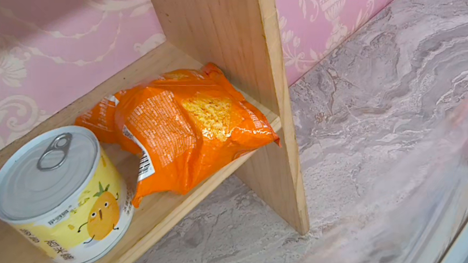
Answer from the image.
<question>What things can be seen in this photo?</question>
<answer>There is a can with a pull tab, an orange snack packet, a wooden shelf, a pink patterned backing and a grey marbled surface.</answer>
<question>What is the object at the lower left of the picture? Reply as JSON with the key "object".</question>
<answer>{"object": "can"}</answer>
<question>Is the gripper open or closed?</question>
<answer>It can't be told, because the gripper's jaws aren't clearly visible.</answer>
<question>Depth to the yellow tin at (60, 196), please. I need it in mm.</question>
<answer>~233 millimetres</answer>
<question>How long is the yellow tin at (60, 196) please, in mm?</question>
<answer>~96 millimetres</answer>
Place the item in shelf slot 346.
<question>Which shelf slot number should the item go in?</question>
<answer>Slot 346</answer>
